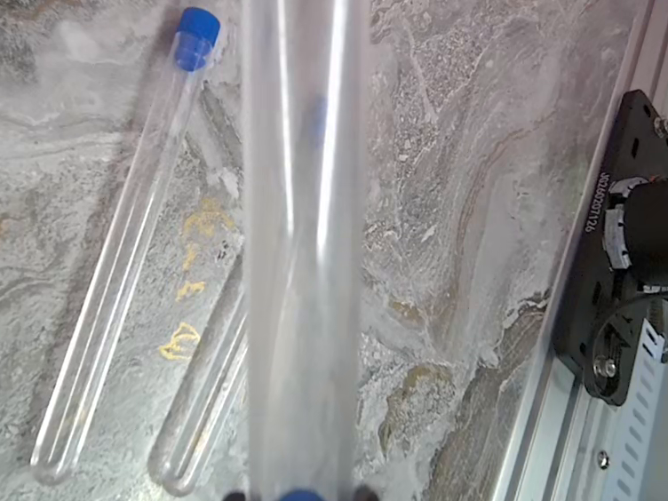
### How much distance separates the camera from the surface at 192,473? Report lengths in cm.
22.8 cm

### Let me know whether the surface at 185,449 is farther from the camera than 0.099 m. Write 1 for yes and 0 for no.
1

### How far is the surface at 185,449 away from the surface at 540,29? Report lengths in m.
0.312 m

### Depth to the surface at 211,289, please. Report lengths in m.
0.233 m

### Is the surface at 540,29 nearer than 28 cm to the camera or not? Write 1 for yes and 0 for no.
0

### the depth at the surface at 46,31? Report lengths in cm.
19.6 cm

